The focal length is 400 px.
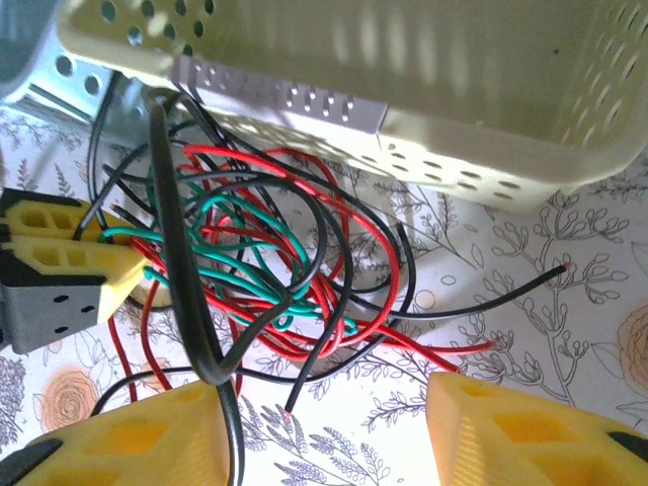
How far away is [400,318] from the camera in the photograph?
0.590ft

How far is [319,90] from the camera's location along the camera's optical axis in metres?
0.12

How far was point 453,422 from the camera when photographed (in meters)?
0.08

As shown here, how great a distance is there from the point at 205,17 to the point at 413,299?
18.9cm

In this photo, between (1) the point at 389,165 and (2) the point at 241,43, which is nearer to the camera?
(1) the point at 389,165

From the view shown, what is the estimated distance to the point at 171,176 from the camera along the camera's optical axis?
0.08 m

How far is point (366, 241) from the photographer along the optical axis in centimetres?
19.4

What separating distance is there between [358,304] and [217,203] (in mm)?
86

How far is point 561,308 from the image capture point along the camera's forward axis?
0.546ft

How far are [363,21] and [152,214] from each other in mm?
157

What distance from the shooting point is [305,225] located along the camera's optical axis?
0.668 ft

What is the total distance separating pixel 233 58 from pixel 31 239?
145 millimetres

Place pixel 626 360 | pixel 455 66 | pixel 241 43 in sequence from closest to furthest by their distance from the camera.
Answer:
pixel 626 360 < pixel 455 66 < pixel 241 43

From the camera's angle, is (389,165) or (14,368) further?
(14,368)

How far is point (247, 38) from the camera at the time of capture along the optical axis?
0.23 meters

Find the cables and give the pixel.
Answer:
(284, 273)

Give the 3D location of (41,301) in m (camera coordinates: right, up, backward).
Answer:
(-0.114, -0.023, -0.156)

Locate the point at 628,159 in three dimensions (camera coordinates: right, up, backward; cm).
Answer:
(7.4, 2.0, -9.5)
